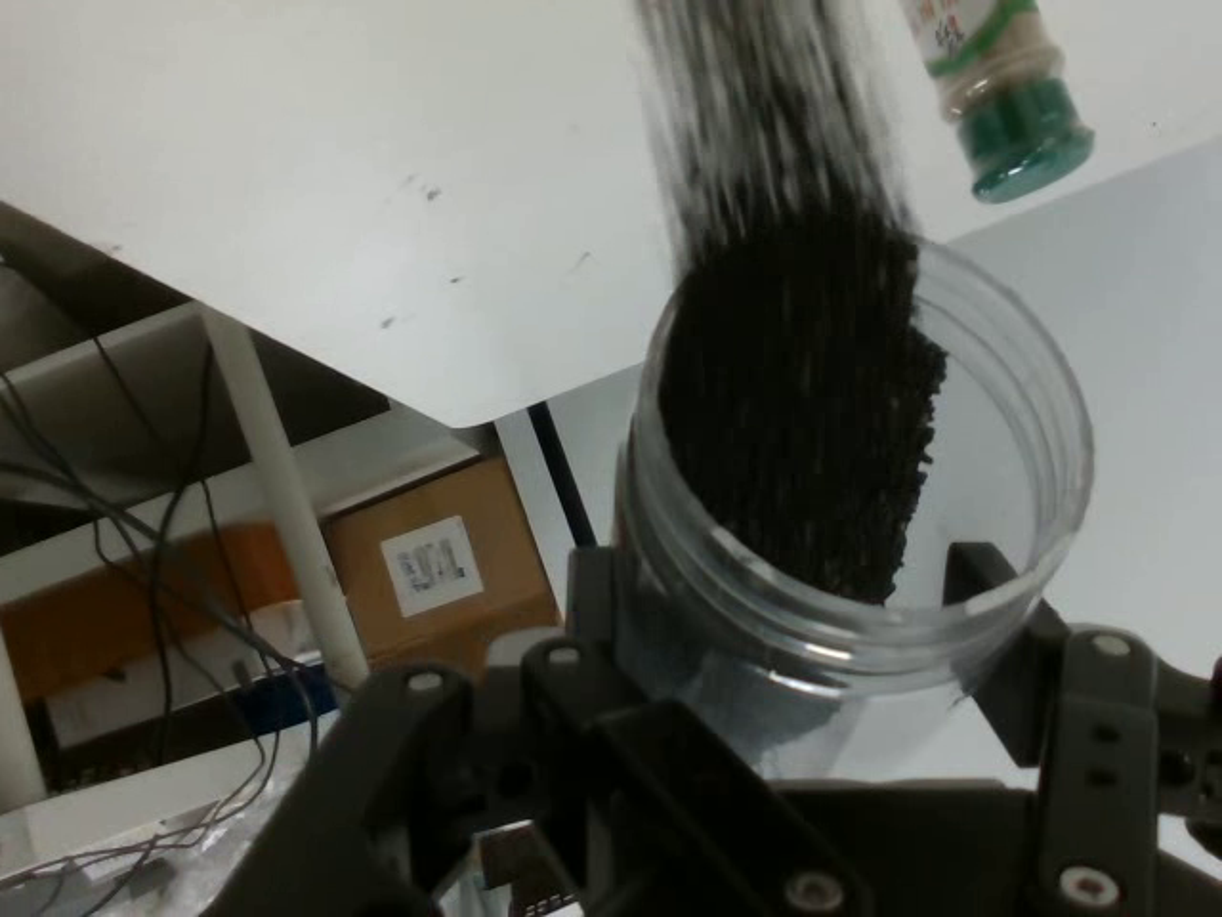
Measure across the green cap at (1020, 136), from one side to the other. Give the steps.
Real span ≈ 3.3 cm
Opposite edges: (999, 93), (1045, 186)
Span in the image = √((1045 - 999)² + (186 - 93)²) = 104 px
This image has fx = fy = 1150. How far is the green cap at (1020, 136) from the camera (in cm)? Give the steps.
Distance from the camera = focal length · real span / span in the image = 1150 · 3.3 / 104 = 36.5 cm
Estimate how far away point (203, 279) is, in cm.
45.3
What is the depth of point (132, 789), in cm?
86.1
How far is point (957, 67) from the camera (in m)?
0.346
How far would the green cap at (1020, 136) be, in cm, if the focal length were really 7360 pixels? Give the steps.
Distance from the camera = focal length · real span / span in the image = 7360 · 3.3 / 104 = 233.5 cm
